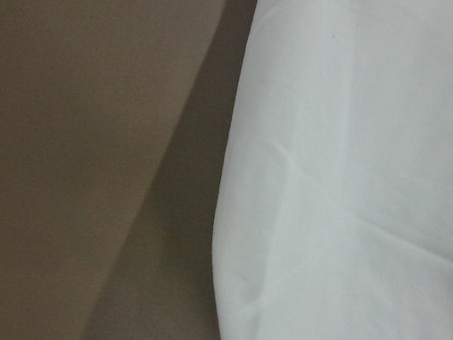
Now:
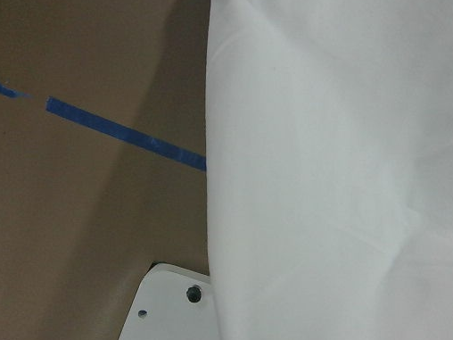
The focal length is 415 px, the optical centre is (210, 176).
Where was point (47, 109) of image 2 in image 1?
out of view
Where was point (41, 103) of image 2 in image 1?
out of view
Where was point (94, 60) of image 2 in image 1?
out of view
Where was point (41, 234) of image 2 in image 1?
out of view
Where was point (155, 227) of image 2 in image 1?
out of view
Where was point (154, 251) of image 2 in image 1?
out of view
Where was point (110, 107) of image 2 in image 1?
out of view
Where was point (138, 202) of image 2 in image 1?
out of view
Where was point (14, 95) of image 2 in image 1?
out of view
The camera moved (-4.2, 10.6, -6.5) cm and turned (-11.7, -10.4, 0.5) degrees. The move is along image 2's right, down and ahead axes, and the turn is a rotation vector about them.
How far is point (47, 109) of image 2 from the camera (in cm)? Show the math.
Same point in image 1: out of view, so can't triangulate
Depth ≈ 27.9 cm
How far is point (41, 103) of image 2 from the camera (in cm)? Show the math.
Same point in image 1: out of view, so can't triangulate
Depth ≈ 27.9 cm
